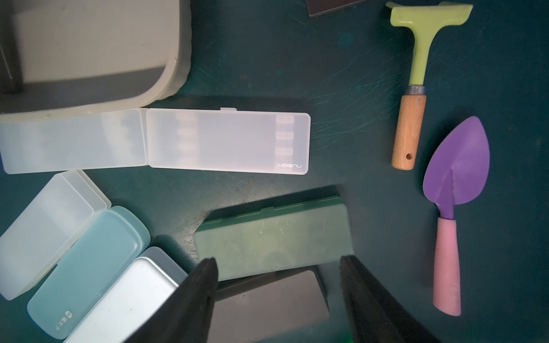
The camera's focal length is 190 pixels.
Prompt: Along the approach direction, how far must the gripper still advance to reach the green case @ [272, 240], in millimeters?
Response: Around 114 mm.

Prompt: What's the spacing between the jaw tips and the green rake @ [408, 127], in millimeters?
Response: Around 212 mm.

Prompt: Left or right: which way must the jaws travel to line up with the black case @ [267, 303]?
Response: Left.

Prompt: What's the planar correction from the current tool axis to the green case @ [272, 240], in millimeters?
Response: Left 6 mm; down 97 mm.

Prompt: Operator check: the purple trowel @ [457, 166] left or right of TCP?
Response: Right.

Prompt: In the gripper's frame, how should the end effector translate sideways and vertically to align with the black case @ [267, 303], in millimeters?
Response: Left 14 mm; down 177 mm.

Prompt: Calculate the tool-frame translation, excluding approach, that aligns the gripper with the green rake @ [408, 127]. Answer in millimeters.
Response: Right 146 mm; up 27 mm.

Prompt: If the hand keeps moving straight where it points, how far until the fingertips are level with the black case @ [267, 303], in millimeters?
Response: Around 90 mm.

